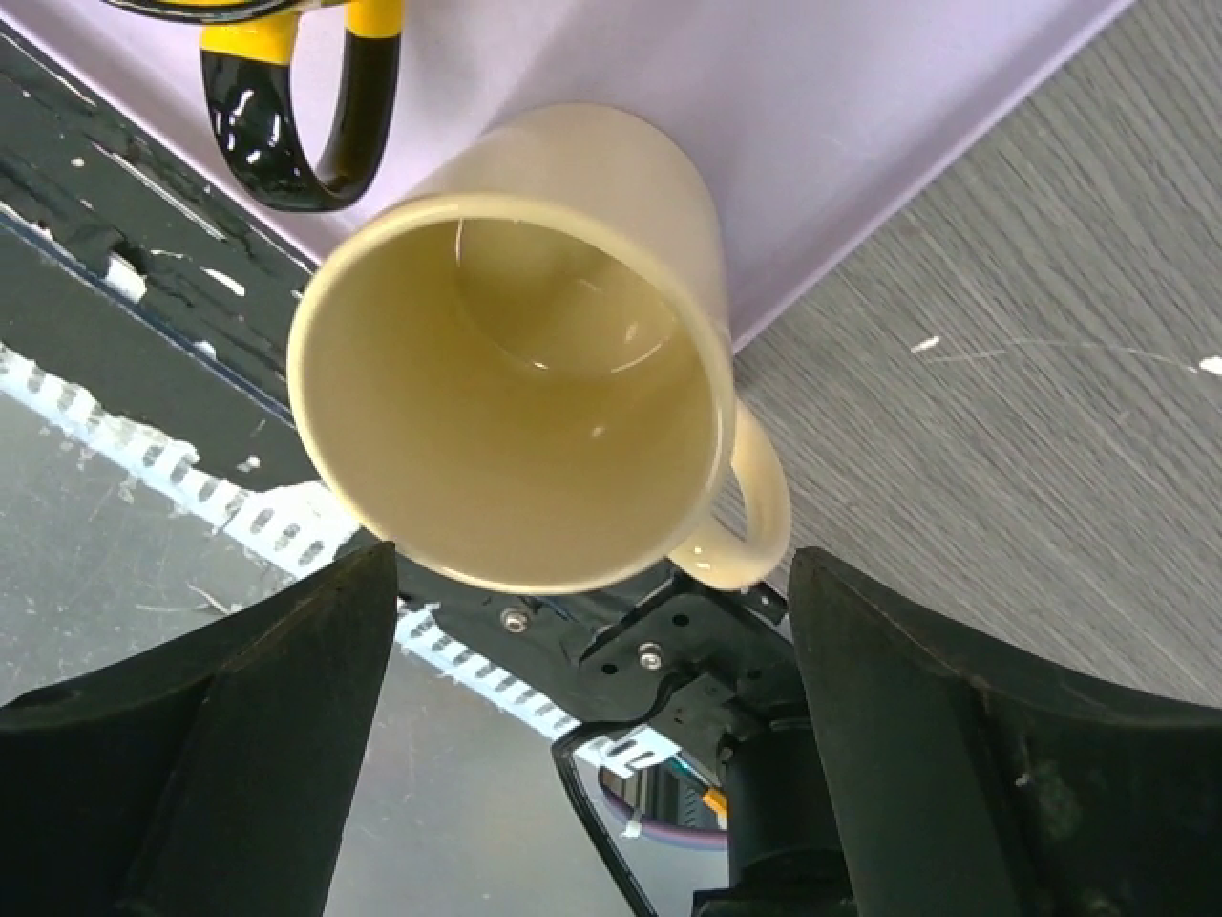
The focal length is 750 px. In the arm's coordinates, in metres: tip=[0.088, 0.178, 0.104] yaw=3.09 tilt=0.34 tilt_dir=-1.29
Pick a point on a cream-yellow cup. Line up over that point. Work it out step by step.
Cream-yellow cup: pixel (516, 402)
Going straight down, the gripper lands at: (598, 512)
Error right in the picture ≈ -0.028 m
Error up in the picture ≈ 0.000 m
Picture right, in the arm's axes = (cos(yaw), sin(yaw)) = (cos(3.09), sin(3.09)) = (-0.999, 0.052)
Picture up, in the arm's axes = (-sin(yaw), cos(yaw)) = (-0.052, -0.999)
Move = error right × picture right + error up × picture up = -0.028 × (-0.999, 0.052) + 0.000 × (-0.052, -0.999) = (0.028, -0.001) m
Goal = tip + move = (0.088, 0.178) + (0.028, -0.001) = (0.116, 0.177) m
Length of the move = √(0.028² + (-0.001)²) = 0.028 m
Lined up to begin with (within 0.02 m)? 0.028 ≥ 0.02, so no
